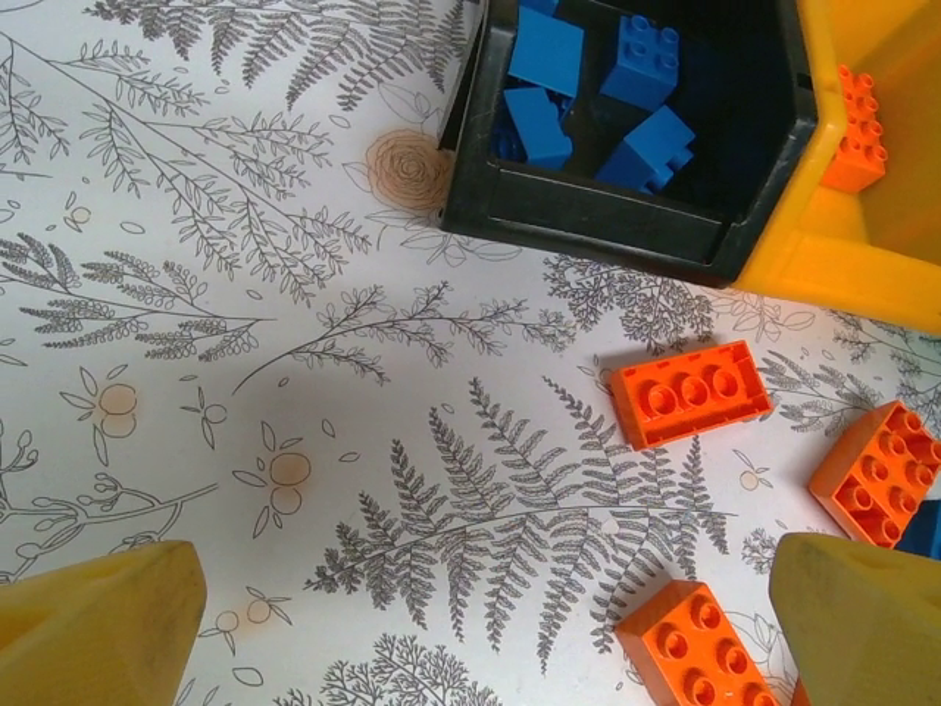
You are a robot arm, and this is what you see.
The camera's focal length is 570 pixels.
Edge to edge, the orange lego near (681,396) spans 31 mm.
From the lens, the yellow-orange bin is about 230 mm away.
